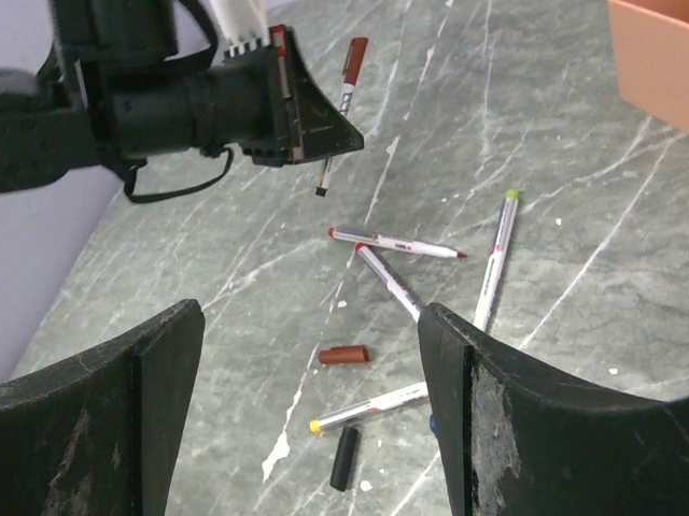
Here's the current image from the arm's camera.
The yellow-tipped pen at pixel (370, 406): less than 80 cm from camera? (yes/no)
Yes.
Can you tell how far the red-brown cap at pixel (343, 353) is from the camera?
That's 0.361 m.
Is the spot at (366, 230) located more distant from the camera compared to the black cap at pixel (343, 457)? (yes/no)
Yes.
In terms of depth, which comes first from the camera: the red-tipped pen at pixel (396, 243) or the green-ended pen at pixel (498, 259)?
The green-ended pen sits closer.
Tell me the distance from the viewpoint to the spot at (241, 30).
It's roughly 0.315 m from the lens.
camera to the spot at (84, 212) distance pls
0.723 m, roughly.
